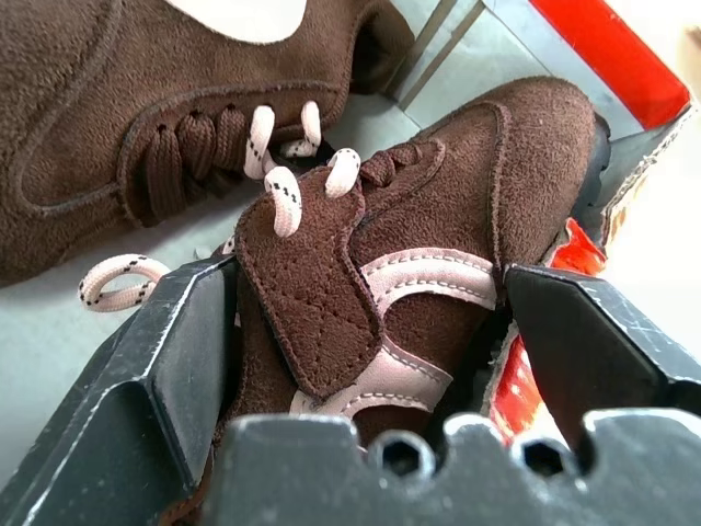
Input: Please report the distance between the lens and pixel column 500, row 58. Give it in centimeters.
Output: 15.0cm
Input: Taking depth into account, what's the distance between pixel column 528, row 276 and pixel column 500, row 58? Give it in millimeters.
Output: 94mm
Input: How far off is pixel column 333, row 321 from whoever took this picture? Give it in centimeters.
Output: 9.5cm
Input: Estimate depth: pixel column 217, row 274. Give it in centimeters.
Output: 8.8cm
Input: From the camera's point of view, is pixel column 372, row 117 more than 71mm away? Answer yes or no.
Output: yes
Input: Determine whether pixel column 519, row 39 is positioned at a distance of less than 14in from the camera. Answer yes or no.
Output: yes
